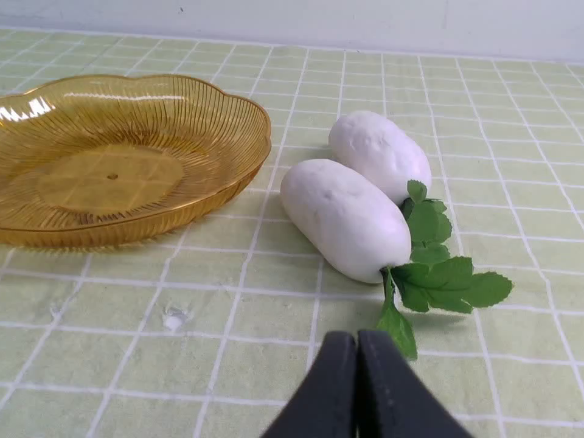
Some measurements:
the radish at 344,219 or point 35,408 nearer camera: point 35,408
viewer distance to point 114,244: 353 millimetres
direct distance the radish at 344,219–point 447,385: 111 millimetres
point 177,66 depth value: 664 millimetres
